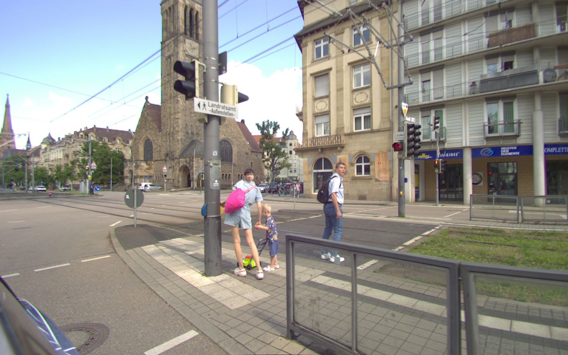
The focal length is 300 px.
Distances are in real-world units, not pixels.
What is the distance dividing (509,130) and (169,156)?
59491mm

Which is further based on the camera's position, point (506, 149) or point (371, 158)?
point (371, 158)

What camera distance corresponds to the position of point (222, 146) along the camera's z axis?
74.2 meters

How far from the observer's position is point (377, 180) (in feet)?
77.9

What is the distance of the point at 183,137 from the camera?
6323 cm

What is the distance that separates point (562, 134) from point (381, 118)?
10843mm

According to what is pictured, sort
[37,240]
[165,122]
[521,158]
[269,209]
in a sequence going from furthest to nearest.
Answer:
[165,122]
[521,158]
[37,240]
[269,209]

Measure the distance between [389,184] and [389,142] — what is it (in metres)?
3.20

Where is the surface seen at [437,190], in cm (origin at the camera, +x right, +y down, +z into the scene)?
(1323, 110, 2469)

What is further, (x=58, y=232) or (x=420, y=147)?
(x=420, y=147)

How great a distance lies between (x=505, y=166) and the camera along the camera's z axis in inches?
1024

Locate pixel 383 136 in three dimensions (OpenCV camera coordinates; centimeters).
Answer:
(825, -310, 2342)

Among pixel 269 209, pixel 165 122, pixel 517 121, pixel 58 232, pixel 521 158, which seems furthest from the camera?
pixel 165 122

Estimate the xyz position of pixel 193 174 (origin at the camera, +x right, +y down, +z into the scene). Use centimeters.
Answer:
(-1704, -28, 5858)

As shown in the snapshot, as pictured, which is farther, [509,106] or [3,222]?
[509,106]

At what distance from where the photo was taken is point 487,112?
1947 centimetres

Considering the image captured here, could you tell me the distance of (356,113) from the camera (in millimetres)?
25200

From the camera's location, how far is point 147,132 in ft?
231

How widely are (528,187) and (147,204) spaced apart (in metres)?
26.6

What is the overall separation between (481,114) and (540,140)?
3558 mm

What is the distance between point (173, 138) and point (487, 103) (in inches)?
2236

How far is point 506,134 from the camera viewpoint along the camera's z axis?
18.7 metres

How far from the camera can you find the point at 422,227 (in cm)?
896
